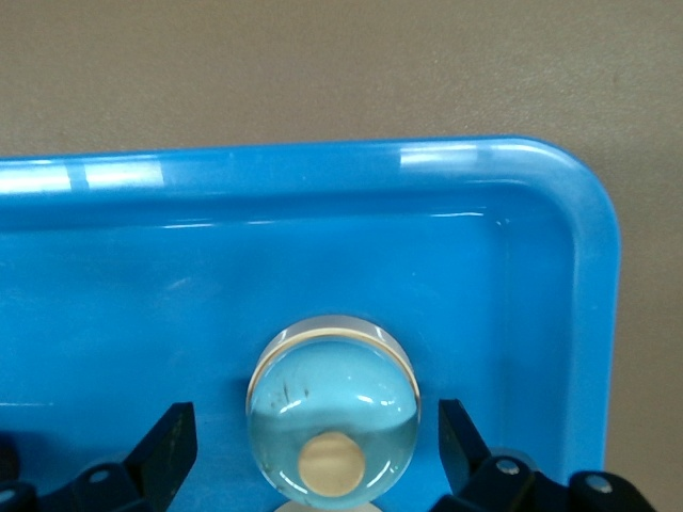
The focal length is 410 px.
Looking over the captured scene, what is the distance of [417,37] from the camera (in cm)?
14.2

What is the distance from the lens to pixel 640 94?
0.145m

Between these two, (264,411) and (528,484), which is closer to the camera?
(528,484)

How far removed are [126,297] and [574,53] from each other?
184mm

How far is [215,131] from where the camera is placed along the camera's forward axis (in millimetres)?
147

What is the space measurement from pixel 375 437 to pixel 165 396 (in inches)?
3.45

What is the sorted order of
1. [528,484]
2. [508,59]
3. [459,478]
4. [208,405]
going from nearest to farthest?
[528,484]
[459,478]
[508,59]
[208,405]

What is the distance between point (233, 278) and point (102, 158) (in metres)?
0.059

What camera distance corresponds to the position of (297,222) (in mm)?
150

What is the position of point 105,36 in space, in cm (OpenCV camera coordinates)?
(-8.3, -7.6, 14.1)

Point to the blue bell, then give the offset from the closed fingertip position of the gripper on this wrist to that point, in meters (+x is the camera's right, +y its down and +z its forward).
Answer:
(331, 418), offset (0.007, -0.011, -0.039)

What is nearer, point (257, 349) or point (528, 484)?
point (528, 484)

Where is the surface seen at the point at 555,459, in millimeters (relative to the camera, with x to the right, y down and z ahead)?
(72, 69, 139)

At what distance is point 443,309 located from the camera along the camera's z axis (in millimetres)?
156

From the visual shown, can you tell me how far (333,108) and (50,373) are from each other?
14.9 cm

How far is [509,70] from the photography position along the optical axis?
0.144 m

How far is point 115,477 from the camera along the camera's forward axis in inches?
4.03

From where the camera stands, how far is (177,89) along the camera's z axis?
0.474 ft
